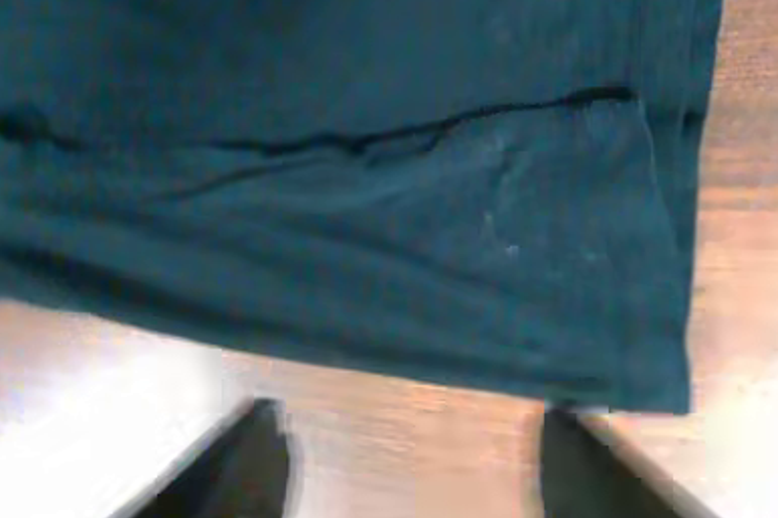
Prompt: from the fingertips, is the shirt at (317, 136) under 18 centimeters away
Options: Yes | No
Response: No

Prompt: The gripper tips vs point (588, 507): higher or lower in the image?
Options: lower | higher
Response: higher

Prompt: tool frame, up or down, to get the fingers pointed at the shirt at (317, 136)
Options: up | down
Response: down

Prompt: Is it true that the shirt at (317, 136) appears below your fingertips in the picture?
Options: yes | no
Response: no

